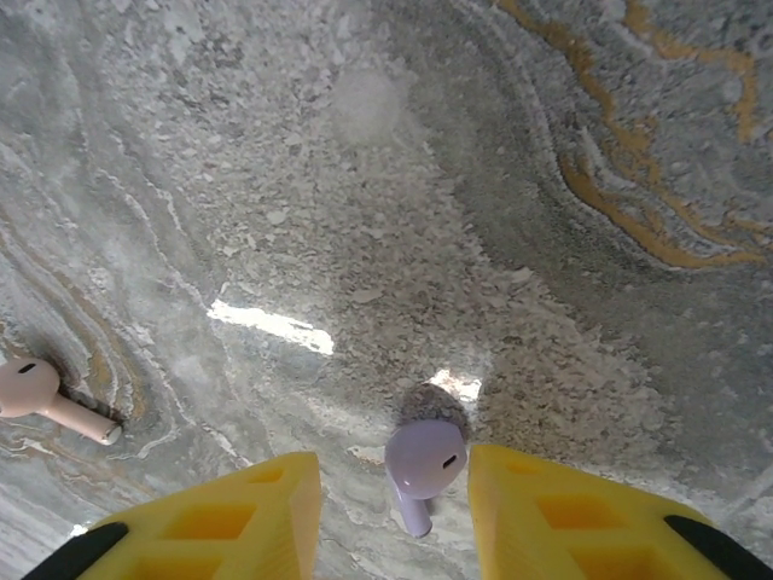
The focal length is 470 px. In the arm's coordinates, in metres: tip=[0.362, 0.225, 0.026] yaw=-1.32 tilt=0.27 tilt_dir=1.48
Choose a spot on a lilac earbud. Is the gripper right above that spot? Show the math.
Lilac earbud: pixel (425, 452)
Spot straight below the gripper: (396, 460)
Gap right in the picture ≈ 0.006 m
Gap up in the picture ≈ 0.003 m
Picture right, in the arm's axes = (cos(yaw), sin(yaw)) = (cos(-1.32), sin(-1.32)) = (0.248, -0.969)
Picture up, in the arm's axes = (-sin(yaw), cos(yaw)) = (0.969, 0.248)
Move = gap right * picture right + gap up * picture up = 0.006 * (0.248, -0.969) + 0.003 * (0.969, 0.248) = (0.004, -0.005) m
Target = tip + move = (0.362, 0.225) + (0.004, -0.005) = (0.366, 0.220) m
Distance to move = sqrt(0.004^2 + (-0.005)^2) = 0.006 m
Lined up (within 0.02 m)? 0.006 < 0.02, so yes
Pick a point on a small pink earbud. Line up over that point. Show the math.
Small pink earbud: pixel (28, 380)
Spot straight below the gripper: (396, 460)
Gap right in the picture ≈ -0.093 m
Gap up in the picture ≈ 0.006 m
Picture right, in the arm's axes = (cos(yaw), sin(yaw)) = (cos(-1.32), sin(-1.32)) = (0.248, -0.969)
Picture up, in the arm's axes = (-sin(yaw), cos(yaw)) = (0.969, 0.248)
Move = gap right * picture right + gap up * picture up = -0.093 * (0.248, -0.969) + 0.006 * (0.969, 0.248) = (-0.017, 0.092) m
Target = tip + move = (0.362, 0.225) + (-0.017, 0.092) = (0.345, 0.317) m
Distance to move = sqrt((-0.017)^2 + 0.092^2) = 0.094 m
Already lined up (within 0.02 m)? 0.094 >= 0.02, so no
